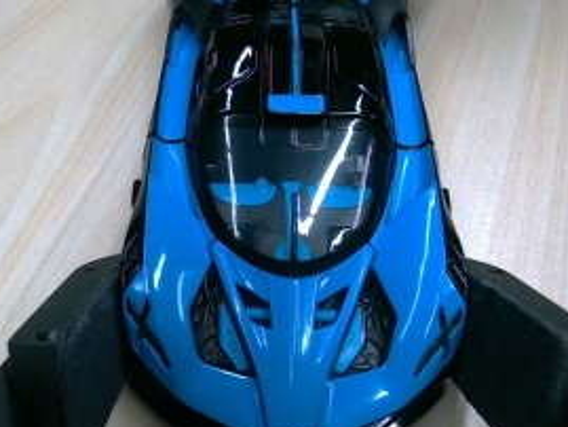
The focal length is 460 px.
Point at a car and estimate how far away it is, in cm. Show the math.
Location: (292, 275)
Edges: (127, 231), (455, 231)
Apparent size = 455 - 127 = 328 px
Actual size ≈ 6.0 cm
Depth = focal length · actual size / apparent size = 460 · 6.0 / 328 = 8.4 cm
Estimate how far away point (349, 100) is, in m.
0.092
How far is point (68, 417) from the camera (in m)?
0.062
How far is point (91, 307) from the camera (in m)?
0.071
